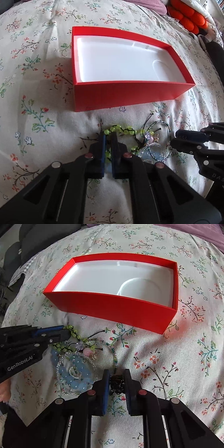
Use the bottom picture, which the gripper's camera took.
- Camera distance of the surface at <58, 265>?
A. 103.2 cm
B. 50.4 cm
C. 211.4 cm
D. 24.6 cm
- D
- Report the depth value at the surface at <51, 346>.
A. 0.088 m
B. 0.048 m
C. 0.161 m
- C
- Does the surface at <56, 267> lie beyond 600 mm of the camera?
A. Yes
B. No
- B
